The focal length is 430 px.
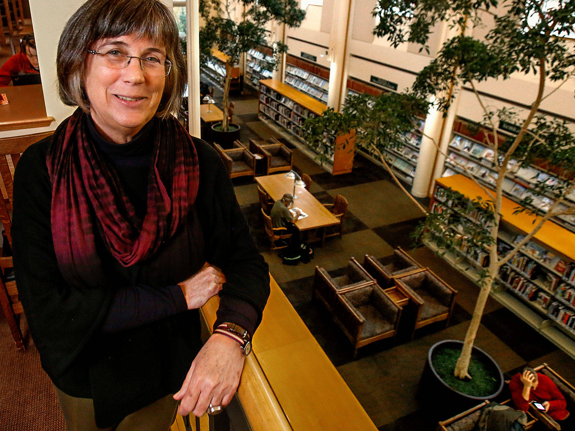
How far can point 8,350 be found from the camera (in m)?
3.01

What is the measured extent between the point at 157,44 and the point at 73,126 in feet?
1.10

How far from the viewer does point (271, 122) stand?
13.8 metres

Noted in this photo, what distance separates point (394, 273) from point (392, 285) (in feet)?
0.77

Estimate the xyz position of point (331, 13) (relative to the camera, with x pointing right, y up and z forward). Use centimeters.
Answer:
(120, 556, 1164)

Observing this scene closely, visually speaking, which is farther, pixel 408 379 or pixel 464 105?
pixel 464 105

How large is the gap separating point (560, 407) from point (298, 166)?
7.53m

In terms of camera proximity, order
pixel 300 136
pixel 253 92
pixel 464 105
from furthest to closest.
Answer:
pixel 253 92 > pixel 300 136 > pixel 464 105

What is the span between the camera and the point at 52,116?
10.3ft

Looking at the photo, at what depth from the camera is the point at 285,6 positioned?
11120 mm

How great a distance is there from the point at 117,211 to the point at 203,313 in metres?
0.38

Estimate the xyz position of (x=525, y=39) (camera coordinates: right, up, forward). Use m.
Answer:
(1.83, 1.36, 3.27)

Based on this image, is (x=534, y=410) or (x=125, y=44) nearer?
(x=125, y=44)

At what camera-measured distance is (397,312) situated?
544 cm

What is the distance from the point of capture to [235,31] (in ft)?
35.8

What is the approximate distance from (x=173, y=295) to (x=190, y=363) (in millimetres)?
291

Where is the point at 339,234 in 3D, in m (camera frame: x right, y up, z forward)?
(0.96, -0.35, 7.85)

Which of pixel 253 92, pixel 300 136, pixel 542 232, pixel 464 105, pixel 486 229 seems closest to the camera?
pixel 486 229

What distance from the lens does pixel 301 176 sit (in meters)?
9.44

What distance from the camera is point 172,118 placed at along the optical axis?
1.38 meters

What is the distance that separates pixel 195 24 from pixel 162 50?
2619 mm

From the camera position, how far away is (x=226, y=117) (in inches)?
460

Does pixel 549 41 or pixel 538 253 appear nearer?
pixel 549 41
